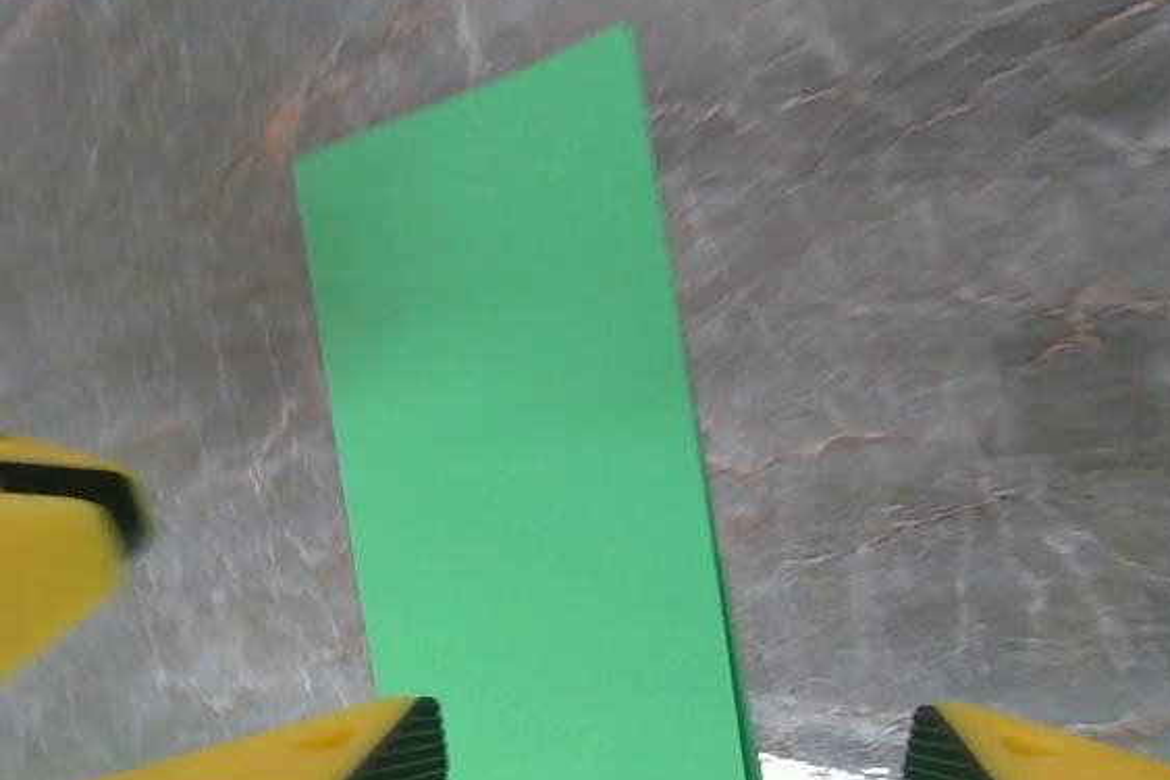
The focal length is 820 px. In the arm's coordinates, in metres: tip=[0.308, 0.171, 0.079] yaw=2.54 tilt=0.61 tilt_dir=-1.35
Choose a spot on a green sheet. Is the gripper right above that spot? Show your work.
Green sheet: at (524, 477)
Where the gripper would land: (836, 602)
Offset right in the image ≈ -0.070 m
Offset up in the image ≈ 0.020 m
Image right, in the arm's axes = (cos(yaw), sin(yaw)) = (cos(2.54), sin(2.54)) = (-0.824, 0.566)
Image up, in the arm's axes = (-sin(yaw), cos(yaw)) = (-0.566, -0.824)
Move = offset right × image right + offset up × image up = -0.070 × (-0.824, 0.566) + 0.020 × (-0.566, -0.824) = (0.046, -0.056) m
Target = tip + move = (0.308, 0.171) + (0.046, -0.056) = (0.354, 0.115) m
Distance to move = √(0.046² + (-0.056)²) = 0.072 m
Lined up (within 0.02 m)? 0.072 ≥ 0.02, so no
